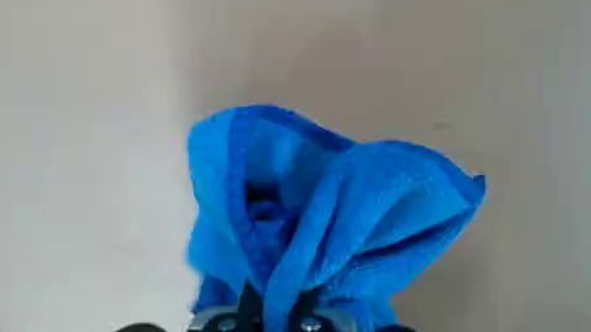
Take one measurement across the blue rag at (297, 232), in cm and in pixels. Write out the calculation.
Physical size ≈ 7.9 cm
Edges: (189, 153), (389, 299)
Size in pixels = √((389 − 189)² + (299 − 153)²) = 248 px
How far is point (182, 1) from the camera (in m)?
0.247
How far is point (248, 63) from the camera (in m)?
0.252
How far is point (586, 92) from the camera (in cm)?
26.0
